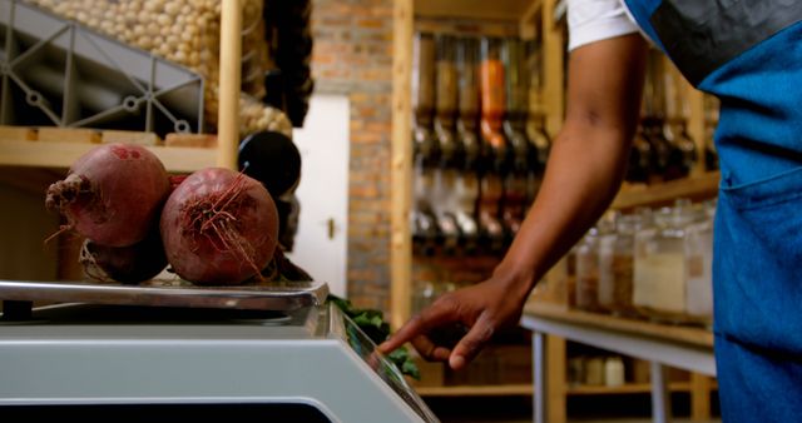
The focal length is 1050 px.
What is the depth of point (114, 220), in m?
0.96
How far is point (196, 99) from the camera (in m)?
1.24
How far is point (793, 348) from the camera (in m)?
1.12
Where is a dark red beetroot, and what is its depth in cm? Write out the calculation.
Pixel: (112, 194)
Endpoints: (50, 209), (167, 175)
Apparent size = √((167 − 50)² + (209 − 175)²) = 122 px
Physical size ≈ 11.2 cm
Distance from the camera = focal length × physical size / apparent size = 1050 × 11.2 / 122 = 96.4 cm
